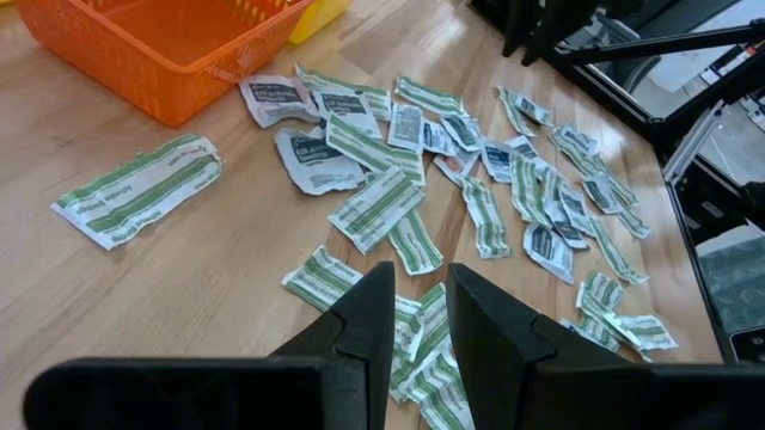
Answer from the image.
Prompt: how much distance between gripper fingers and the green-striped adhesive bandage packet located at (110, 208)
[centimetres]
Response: 17.1

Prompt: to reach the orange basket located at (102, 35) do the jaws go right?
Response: no

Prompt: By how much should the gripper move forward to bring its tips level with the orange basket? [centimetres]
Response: 10.8

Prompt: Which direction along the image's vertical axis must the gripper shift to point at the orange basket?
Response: up

